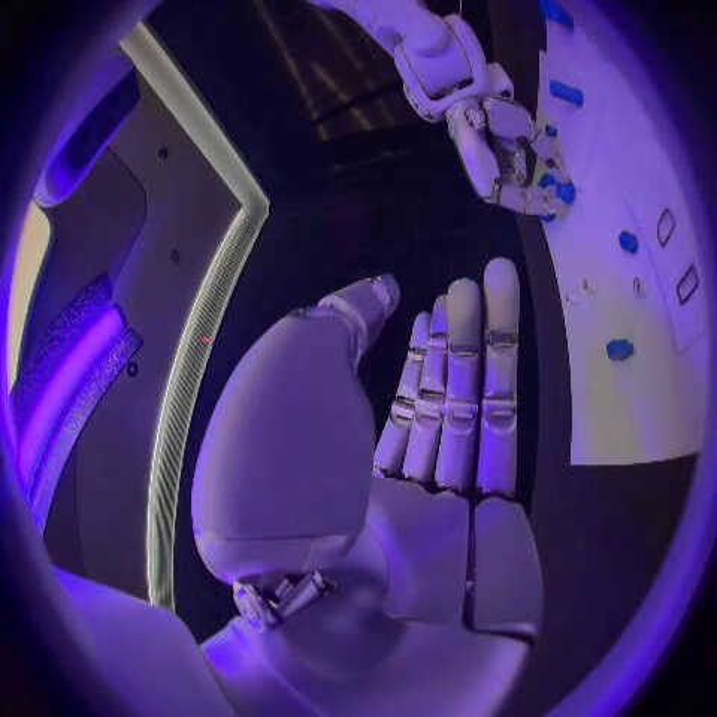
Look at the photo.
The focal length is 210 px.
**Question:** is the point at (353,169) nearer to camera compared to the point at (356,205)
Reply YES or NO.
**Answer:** NO

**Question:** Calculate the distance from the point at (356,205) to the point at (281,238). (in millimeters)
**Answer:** About 583 mm.

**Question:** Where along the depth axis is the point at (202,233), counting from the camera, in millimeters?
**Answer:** 1156 mm or so.

